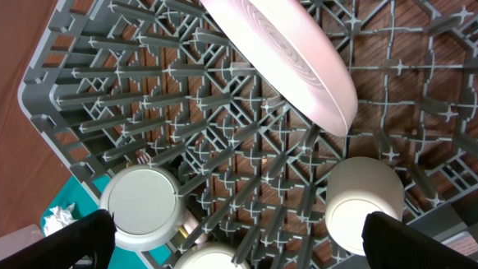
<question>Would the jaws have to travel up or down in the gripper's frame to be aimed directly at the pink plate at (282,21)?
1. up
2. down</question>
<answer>1</answer>
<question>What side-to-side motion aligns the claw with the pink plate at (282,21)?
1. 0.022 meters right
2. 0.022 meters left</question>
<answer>1</answer>
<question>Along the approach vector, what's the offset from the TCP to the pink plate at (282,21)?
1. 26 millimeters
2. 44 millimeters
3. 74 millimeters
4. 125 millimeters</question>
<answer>3</answer>
